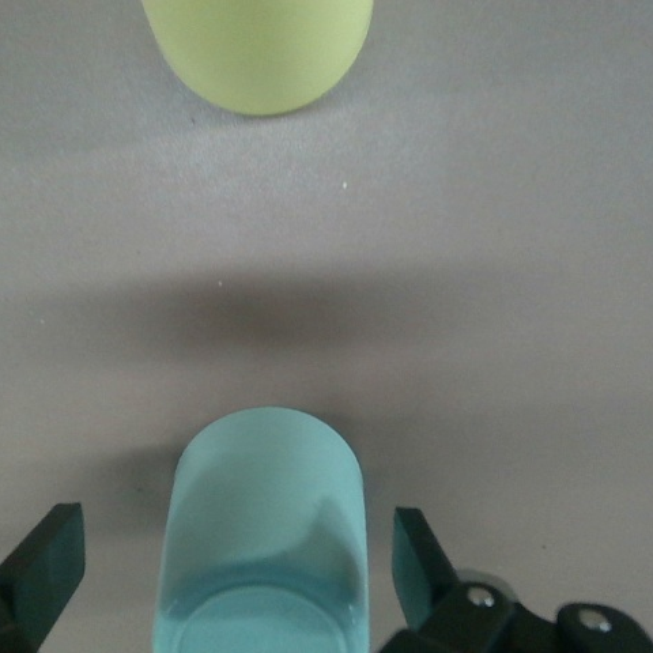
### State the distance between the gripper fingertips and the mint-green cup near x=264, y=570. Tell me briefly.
The mint-green cup near x=264, y=570 is located 3.9 cm from the end effector's fingertips.

